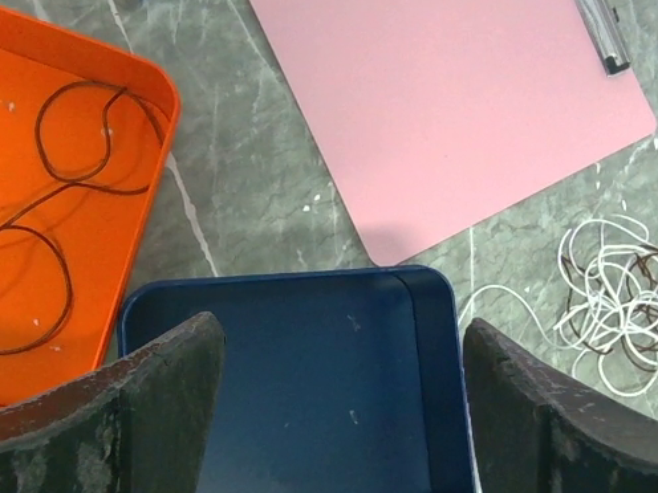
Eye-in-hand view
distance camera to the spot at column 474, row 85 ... 17 inches
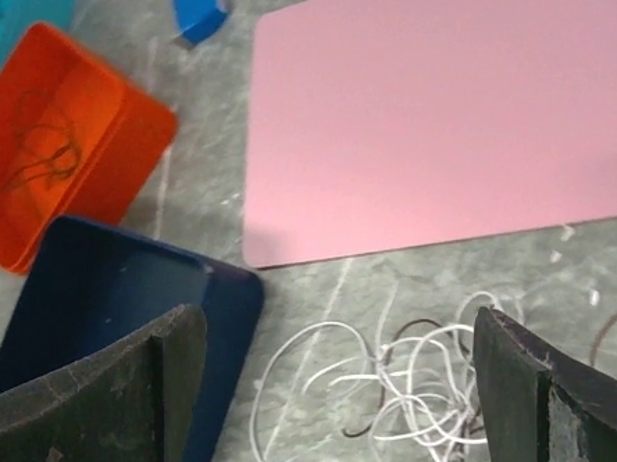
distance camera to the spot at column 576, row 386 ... 3 inches
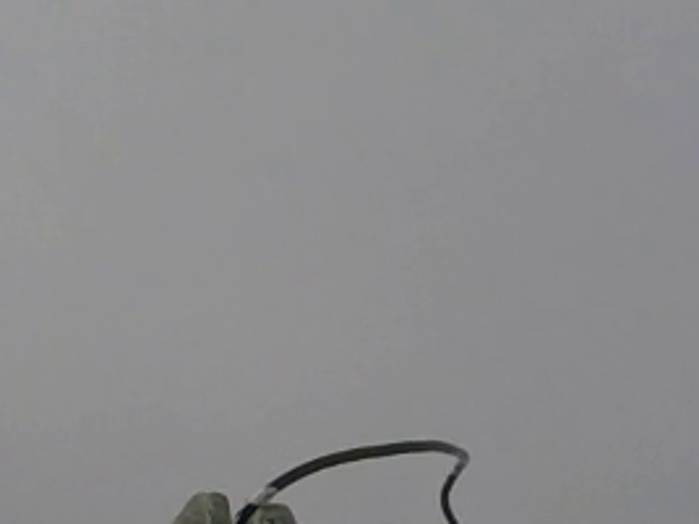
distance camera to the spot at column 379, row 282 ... 26 inches
